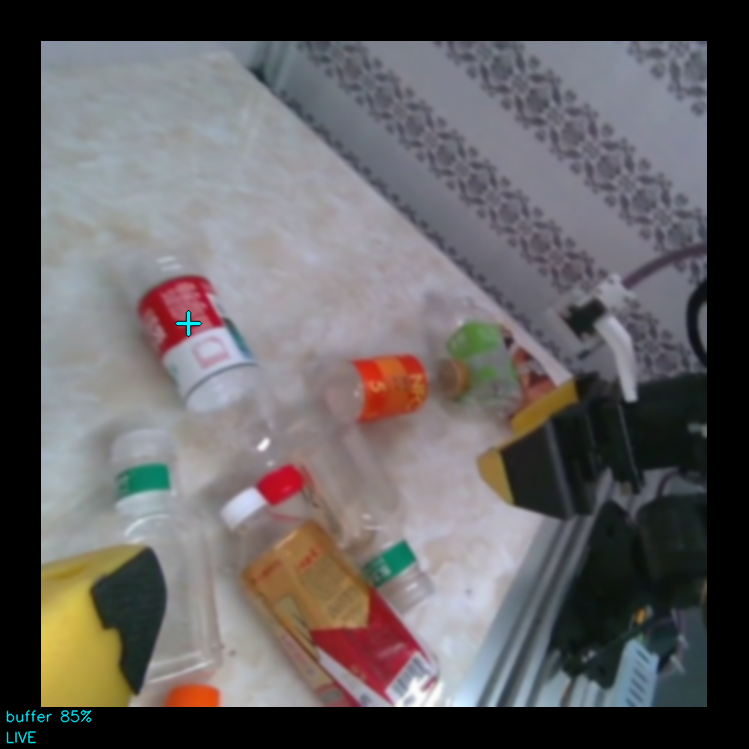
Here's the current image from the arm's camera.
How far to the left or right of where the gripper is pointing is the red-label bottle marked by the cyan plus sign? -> 0.186 metres to the left
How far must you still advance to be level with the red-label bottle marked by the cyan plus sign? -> around 0.320 metres
